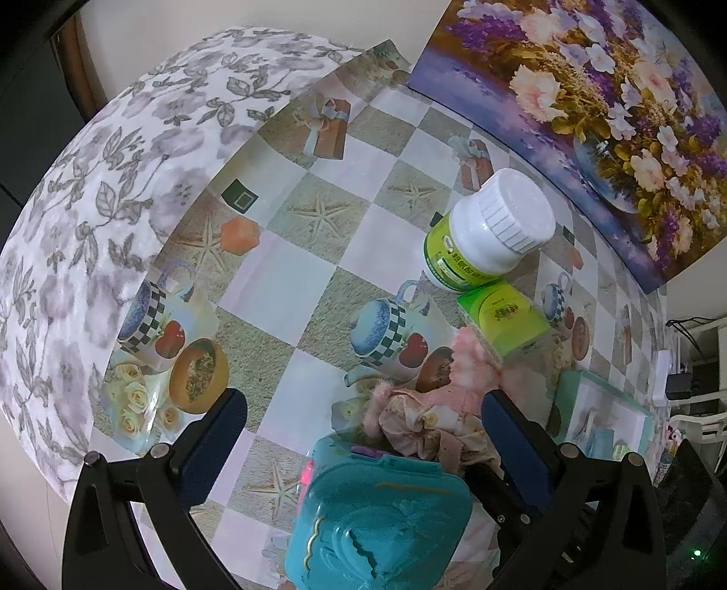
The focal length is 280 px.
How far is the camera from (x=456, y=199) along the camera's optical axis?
24.7 cm

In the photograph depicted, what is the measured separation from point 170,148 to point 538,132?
43.4cm

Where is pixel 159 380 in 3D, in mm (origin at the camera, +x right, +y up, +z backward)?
(-139, -47, -149)

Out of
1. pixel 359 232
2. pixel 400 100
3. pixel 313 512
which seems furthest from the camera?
pixel 400 100

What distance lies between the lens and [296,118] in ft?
0.675

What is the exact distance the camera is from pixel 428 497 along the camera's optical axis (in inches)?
3.88

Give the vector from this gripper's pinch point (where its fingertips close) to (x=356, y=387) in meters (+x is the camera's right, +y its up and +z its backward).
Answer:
(-0.004, -0.017, -0.058)

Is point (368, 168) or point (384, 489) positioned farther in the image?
point (368, 168)

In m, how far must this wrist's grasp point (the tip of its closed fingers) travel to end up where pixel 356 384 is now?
0.060

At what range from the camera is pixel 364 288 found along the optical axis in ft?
0.672

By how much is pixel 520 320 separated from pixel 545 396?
11.9 cm

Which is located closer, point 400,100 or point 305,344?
point 305,344

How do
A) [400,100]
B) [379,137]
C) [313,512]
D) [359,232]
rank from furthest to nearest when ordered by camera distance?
[400,100], [379,137], [359,232], [313,512]

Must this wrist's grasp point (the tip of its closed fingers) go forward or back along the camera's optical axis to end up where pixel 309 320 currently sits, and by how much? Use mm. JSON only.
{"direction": "forward", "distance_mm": 59}

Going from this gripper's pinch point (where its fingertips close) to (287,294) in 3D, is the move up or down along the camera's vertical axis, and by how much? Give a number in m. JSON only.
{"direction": "up", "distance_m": 0.047}

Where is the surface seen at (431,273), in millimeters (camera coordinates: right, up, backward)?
(53, 29, -206)

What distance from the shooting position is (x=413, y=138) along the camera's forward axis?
25.5cm

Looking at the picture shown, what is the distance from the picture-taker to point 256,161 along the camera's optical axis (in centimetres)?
19.0

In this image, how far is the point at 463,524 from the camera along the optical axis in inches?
3.86

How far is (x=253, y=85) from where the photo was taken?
229 millimetres

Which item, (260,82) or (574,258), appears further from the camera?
(574,258)

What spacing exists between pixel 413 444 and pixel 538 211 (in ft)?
0.506

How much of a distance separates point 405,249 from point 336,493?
0.181 meters

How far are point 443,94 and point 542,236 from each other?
283mm

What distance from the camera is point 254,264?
0.186 meters

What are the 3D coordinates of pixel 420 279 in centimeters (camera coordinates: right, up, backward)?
(4.6, 2.6, -21.7)

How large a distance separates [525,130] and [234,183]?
1.164ft
